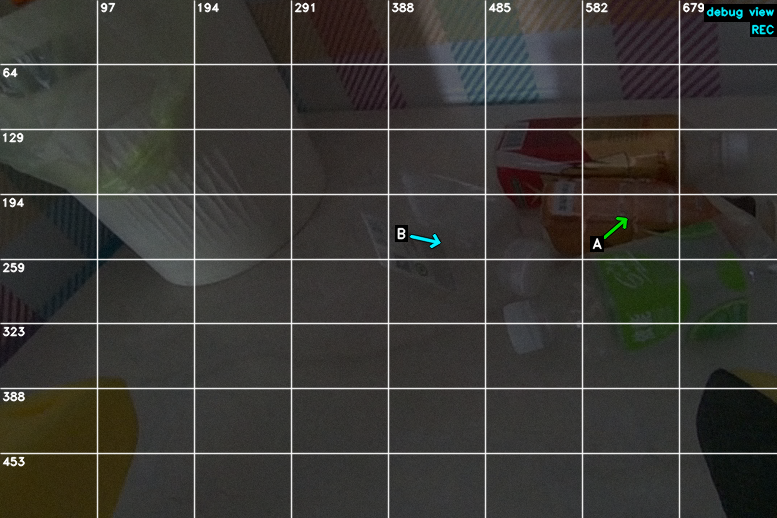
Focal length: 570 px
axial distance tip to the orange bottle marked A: 26.5 centimeters
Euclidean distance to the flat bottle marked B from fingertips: 31.1 centimeters
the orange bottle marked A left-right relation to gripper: right
